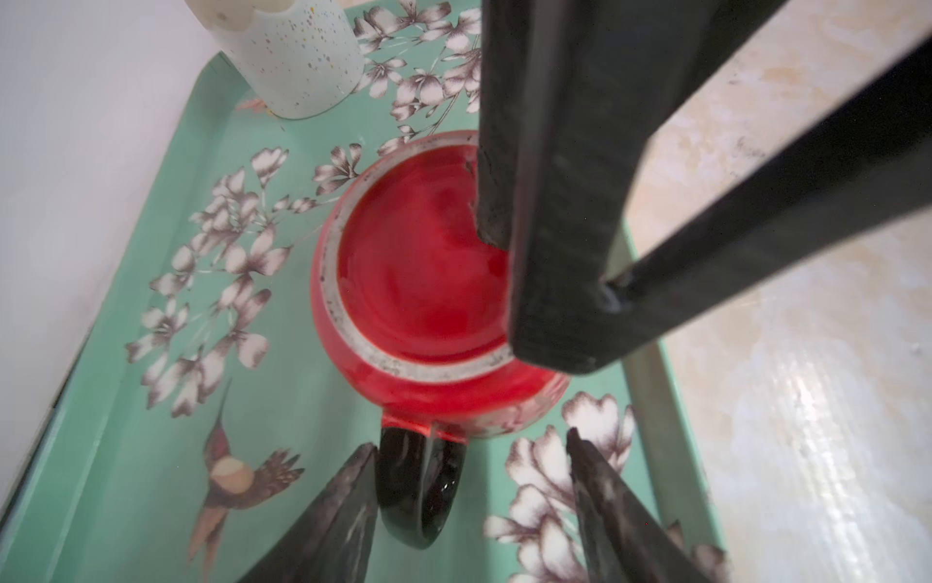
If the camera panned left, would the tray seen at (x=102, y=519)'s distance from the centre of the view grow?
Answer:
No.
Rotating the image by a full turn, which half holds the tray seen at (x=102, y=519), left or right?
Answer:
Left.
